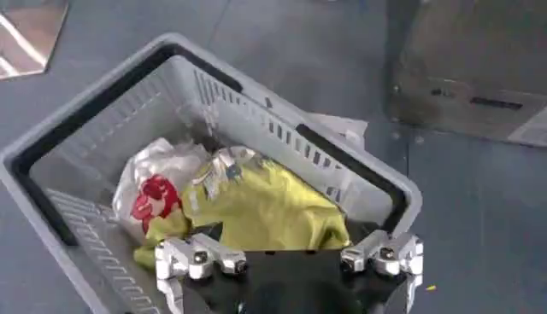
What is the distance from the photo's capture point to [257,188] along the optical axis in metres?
0.381

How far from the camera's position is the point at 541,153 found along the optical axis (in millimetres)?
512

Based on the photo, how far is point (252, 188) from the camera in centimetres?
38.3
